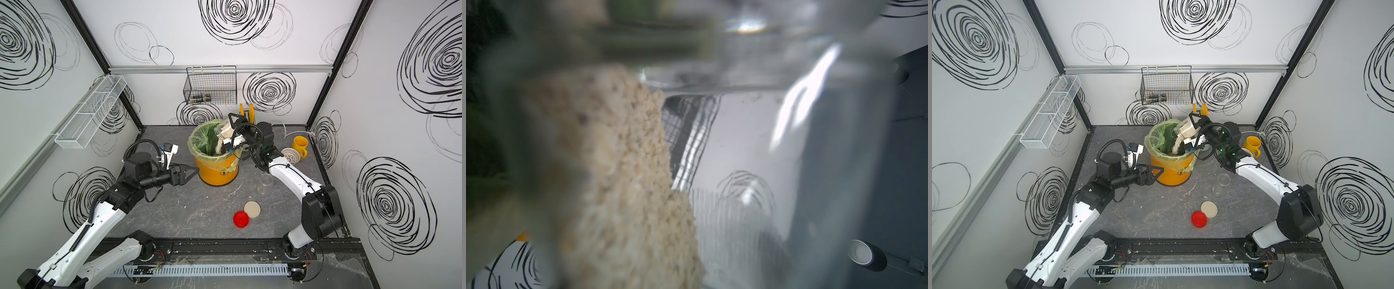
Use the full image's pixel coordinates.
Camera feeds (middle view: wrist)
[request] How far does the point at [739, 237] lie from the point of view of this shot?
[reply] Roughly 0.269 metres
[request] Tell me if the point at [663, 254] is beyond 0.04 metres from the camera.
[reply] Yes
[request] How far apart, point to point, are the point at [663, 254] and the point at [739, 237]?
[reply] Roughly 0.218 metres
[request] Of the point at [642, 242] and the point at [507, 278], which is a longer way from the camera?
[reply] The point at [507, 278]
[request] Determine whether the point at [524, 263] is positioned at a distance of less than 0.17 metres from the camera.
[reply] No
